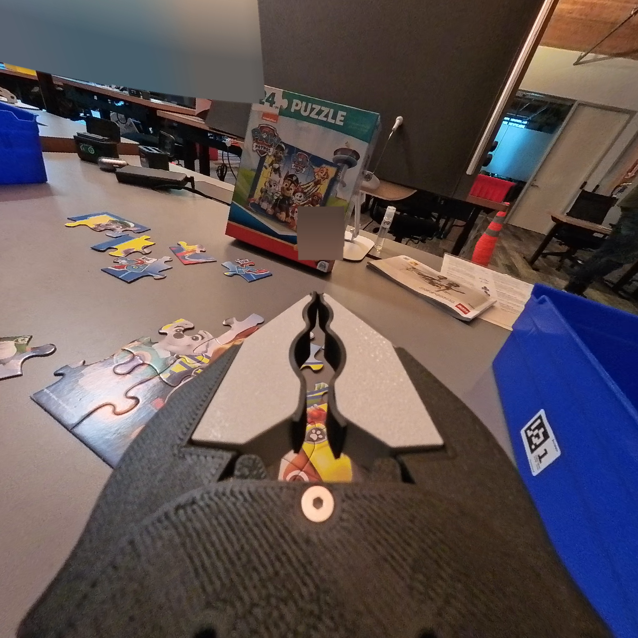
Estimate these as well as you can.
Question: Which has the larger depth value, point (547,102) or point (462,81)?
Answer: point (547,102)

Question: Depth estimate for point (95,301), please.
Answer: about 26.2 centimeters

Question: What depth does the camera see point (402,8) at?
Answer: about 37.3 centimeters

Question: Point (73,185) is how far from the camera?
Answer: about 49.5 centimeters

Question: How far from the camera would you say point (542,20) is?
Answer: about 33.1 centimeters

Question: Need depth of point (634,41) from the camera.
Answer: about 399.6 centimeters

